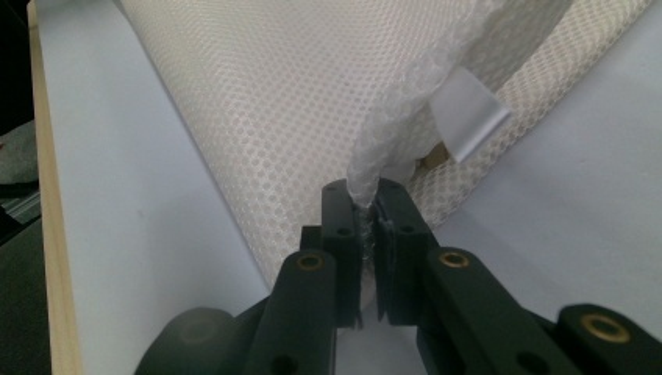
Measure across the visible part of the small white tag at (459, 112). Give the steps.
Actual size ≈ 1.6 cm
Edge pixels: (437, 91), (485, 138)
Size in pixels = sqrt((485 - 437)^2 + (138 - 91)^2) = 67 px
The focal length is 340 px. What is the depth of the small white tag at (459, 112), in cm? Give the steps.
Depth = focal length * actual size / size in pixels = 340 * 1.6 / 67 = 8.1 cm
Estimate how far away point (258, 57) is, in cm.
19.8
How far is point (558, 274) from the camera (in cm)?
12.6
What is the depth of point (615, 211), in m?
0.13
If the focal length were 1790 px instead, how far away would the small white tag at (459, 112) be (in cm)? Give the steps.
Depth = focal length * actual size / size in pixels = 1790 * 1.6 / 67 = 42.7 cm
